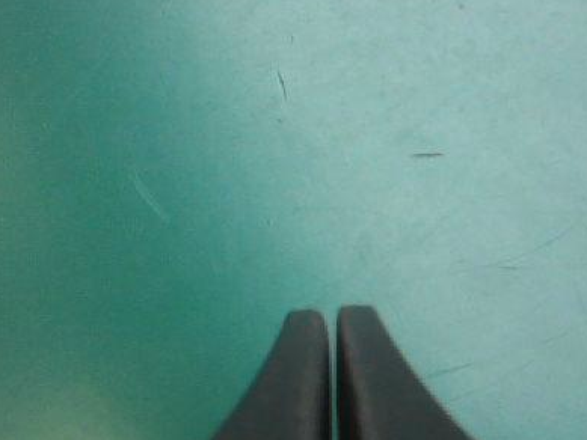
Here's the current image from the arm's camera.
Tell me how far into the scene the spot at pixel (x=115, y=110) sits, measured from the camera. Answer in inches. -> 9.3 inches
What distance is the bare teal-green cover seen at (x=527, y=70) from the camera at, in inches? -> 9.0 inches
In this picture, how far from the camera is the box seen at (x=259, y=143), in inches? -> The camera can't see the box from here.
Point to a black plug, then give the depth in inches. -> I can't answer that: there isn't a black plug in the photo.
